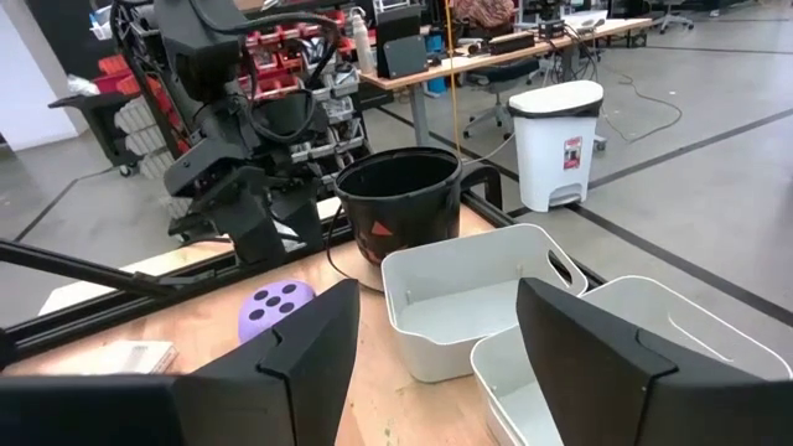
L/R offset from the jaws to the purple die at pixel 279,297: left 14.4 cm
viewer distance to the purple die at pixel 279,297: 44.6 cm
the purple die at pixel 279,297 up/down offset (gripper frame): down 17.6 cm
